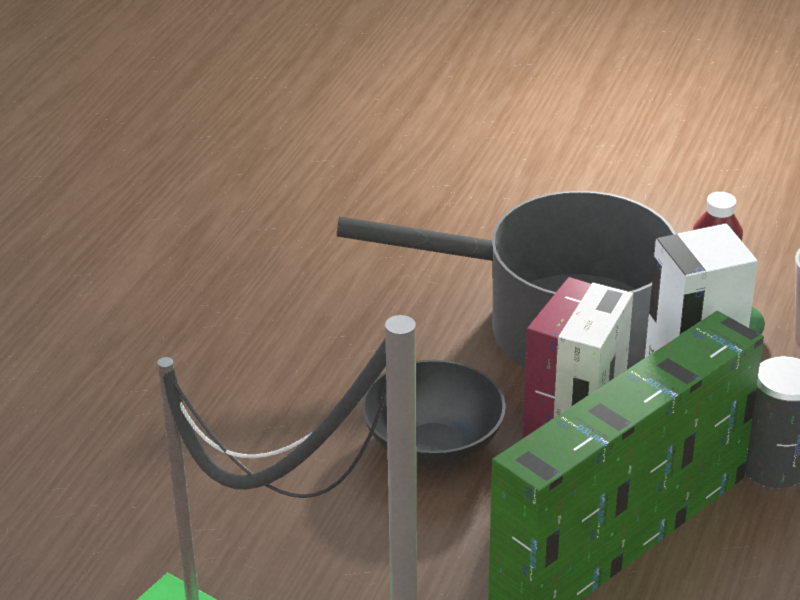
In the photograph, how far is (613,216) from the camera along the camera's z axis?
2005 mm

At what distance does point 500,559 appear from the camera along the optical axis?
160.7cm

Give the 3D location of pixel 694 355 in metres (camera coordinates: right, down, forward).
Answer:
(0.273, 0.051, 1.657)

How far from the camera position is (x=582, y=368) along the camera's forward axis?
5.571 feet

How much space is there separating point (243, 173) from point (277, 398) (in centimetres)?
44.3

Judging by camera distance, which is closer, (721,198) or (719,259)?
(719,259)

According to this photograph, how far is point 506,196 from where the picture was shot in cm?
219.9

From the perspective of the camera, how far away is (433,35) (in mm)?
2526

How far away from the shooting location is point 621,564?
1.684m

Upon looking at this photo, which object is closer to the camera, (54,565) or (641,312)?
(54,565)

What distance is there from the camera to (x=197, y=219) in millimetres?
2165

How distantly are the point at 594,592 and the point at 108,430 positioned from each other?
1.763 feet

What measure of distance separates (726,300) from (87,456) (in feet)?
2.167

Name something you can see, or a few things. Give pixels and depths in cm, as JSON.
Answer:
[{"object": "can", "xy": [776, 425], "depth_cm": 172.5}, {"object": "bowl", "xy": [444, 412], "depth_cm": 186.2}]

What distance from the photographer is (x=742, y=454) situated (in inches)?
69.37

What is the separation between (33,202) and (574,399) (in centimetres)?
80.8

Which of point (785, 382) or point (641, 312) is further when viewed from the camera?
point (641, 312)

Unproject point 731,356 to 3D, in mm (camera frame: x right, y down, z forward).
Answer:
(307, 52, 1655)
